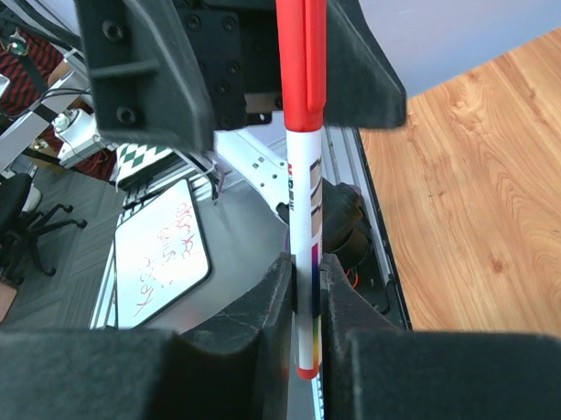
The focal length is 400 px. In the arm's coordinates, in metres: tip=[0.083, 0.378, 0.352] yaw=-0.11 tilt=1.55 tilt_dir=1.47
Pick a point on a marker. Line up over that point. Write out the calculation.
Marker: pixel (303, 67)
Where the gripper would land: (308, 263)
Offset right in the image ≈ 0.032 m
Offset up in the image ≈ 0.014 m
Image right, in the arm's axes = (cos(yaw), sin(yaw)) = (cos(-0.11), sin(-0.11)) = (0.994, -0.110)
Image up, in the arm's axes = (-sin(yaw), cos(yaw)) = (0.110, 0.994)
Move = offset right × image right + offset up × image up = 0.032 × (0.994, -0.110) + 0.014 × (0.110, 0.994) = (0.033, 0.010) m
New position = tip + move = (0.083, 0.378) + (0.033, 0.010) = (0.116, 0.388) m
Distance to move = √(0.033² + 0.010²) = 0.034 m
Already lined up (within 0.02 m)? 0.034 ≥ 0.02, so no
